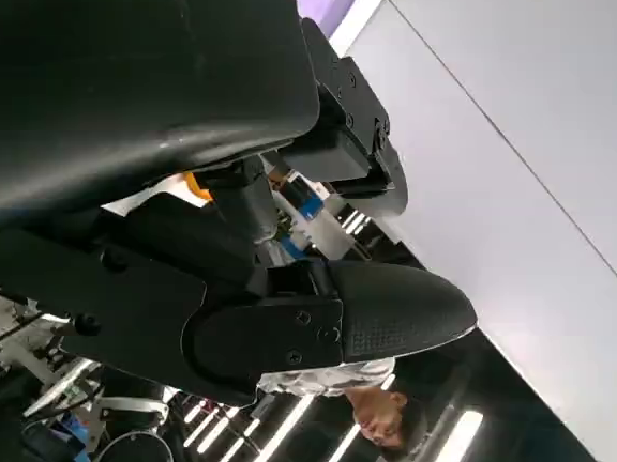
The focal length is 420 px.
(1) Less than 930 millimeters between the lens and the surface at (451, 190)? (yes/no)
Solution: yes
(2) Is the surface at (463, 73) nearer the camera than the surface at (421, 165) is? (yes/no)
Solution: yes
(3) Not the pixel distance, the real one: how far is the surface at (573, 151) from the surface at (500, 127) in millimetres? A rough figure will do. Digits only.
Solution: 96
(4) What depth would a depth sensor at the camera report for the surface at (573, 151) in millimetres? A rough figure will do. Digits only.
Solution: 524
